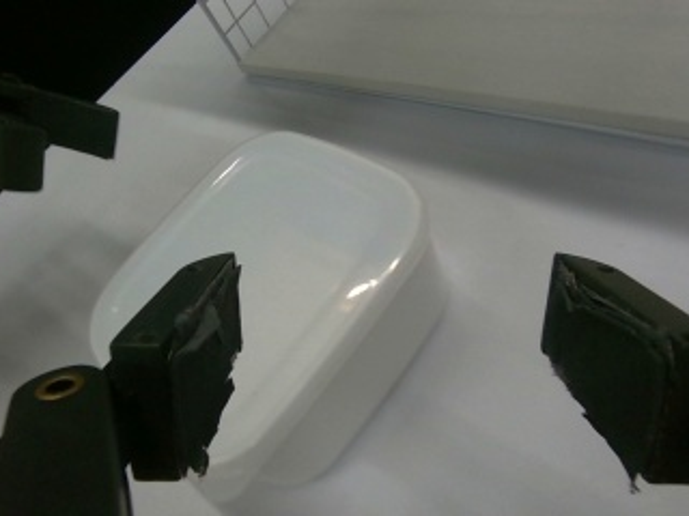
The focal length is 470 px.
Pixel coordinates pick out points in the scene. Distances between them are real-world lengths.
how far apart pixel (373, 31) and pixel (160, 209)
Roughly 191 millimetres.

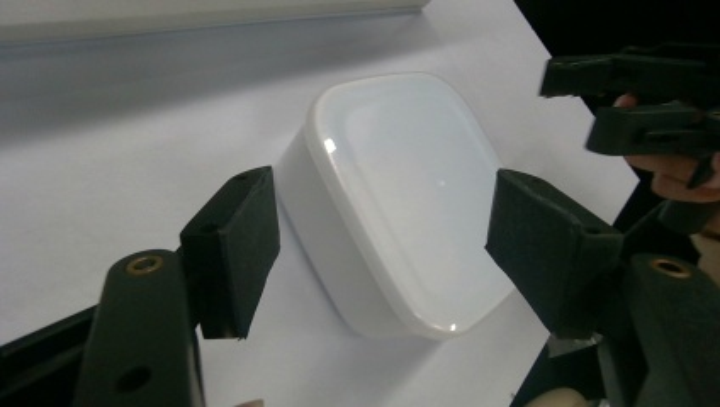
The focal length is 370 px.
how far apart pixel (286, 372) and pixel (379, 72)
Roughly 223 millimetres.

